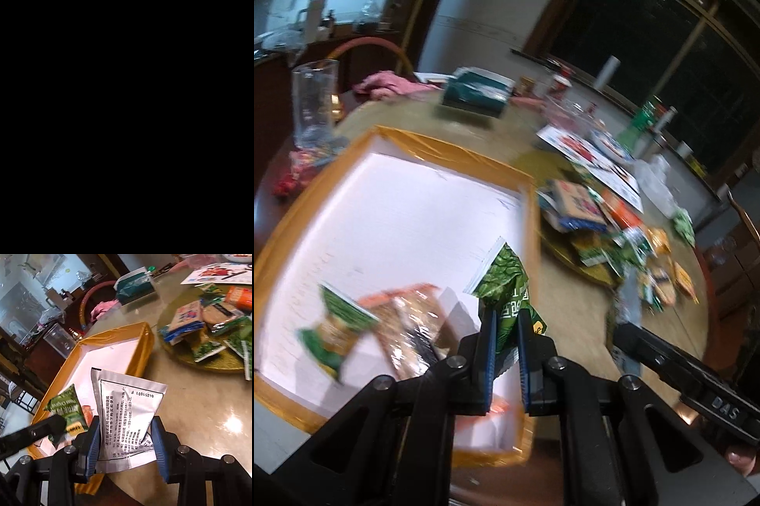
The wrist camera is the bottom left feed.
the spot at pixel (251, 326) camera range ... 6.3 inches
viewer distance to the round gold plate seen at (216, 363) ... 8.1 inches
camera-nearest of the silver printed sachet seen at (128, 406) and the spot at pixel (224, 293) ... the silver printed sachet seen at (128, 406)
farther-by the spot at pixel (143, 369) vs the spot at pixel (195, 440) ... 2.8 inches
